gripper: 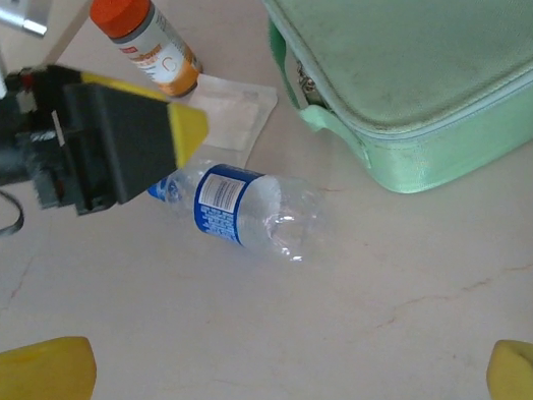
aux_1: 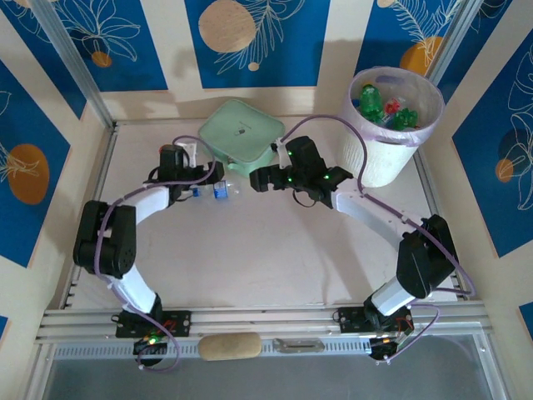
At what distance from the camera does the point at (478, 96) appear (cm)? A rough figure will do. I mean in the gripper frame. roughly 21 cm
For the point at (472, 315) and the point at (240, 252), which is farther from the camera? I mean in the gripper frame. the point at (240, 252)
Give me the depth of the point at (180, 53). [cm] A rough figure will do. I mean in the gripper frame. roughly 40 cm
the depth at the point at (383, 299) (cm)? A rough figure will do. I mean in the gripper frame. roughly 27 cm
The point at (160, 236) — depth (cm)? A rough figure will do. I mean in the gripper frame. roughly 37 cm
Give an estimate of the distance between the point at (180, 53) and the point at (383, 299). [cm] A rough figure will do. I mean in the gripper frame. roughly 30 cm
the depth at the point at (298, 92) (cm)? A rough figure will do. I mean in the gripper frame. roughly 29 cm
